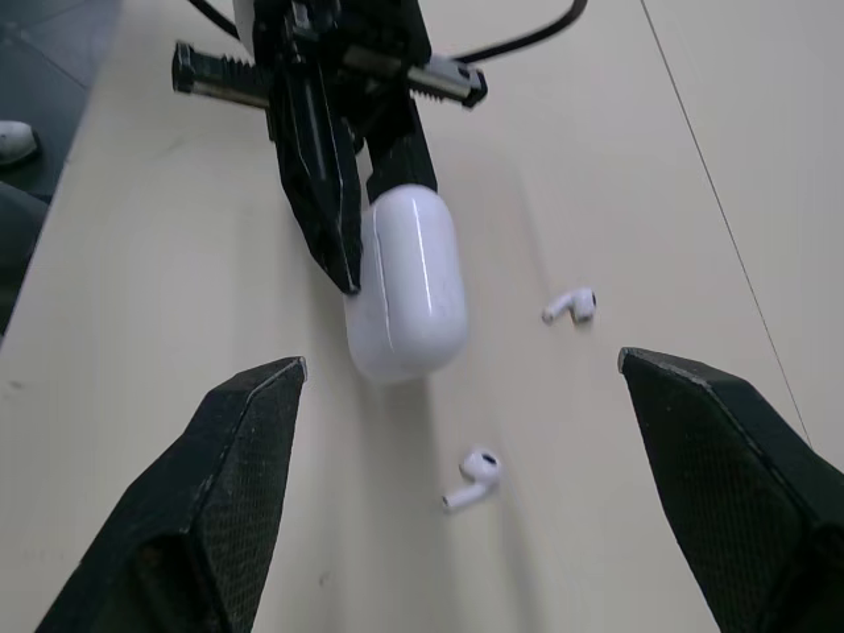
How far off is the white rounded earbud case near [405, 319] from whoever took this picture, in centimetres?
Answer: about 13.5 cm
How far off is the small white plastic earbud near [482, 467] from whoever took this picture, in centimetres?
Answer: about 23.1 cm
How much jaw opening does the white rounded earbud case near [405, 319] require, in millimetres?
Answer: about 28 mm
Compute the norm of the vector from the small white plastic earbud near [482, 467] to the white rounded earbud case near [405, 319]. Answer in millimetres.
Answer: about 120 mm
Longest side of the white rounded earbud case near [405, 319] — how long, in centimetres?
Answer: about 5.6 cm
